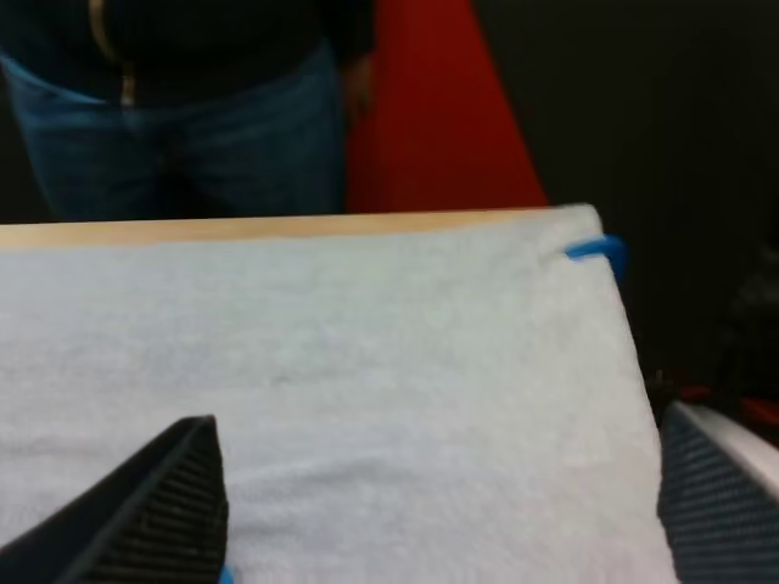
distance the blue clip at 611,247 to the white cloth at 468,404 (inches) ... 9
